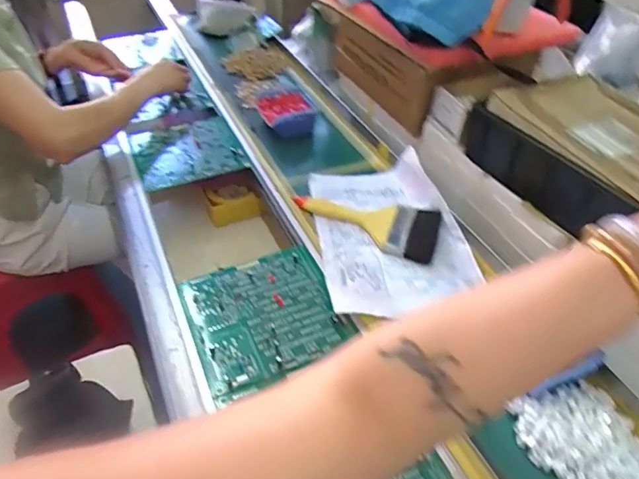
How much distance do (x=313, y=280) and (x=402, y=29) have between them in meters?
0.379

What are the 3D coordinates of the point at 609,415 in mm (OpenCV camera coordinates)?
(289, 177, 534)

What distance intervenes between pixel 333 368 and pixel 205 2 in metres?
1.152

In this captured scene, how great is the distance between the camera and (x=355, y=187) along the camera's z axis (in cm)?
80.7

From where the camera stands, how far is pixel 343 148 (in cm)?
91.1

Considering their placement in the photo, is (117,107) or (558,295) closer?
(558,295)

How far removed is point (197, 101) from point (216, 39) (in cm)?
30.3

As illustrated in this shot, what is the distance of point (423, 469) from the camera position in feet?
1.654

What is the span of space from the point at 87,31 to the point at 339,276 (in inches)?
56.74

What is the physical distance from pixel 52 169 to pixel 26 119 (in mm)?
211

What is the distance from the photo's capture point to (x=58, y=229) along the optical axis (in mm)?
1078

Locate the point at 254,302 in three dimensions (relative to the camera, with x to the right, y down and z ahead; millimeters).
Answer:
(-88, 81, 650)

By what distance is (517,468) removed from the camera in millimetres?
506

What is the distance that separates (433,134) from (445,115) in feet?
0.130

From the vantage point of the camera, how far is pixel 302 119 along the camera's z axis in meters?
0.892

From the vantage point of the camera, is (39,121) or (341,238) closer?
(341,238)

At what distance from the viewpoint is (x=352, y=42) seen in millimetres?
934

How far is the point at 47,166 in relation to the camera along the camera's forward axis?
991 mm

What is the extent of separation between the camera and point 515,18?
0.764m

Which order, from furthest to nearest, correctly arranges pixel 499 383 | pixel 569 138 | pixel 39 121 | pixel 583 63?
pixel 583 63
pixel 39 121
pixel 569 138
pixel 499 383

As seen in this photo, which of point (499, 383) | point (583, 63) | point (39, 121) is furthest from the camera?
point (583, 63)

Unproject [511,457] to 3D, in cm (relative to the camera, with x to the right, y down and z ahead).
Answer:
(18.5, 21.3, 51.1)
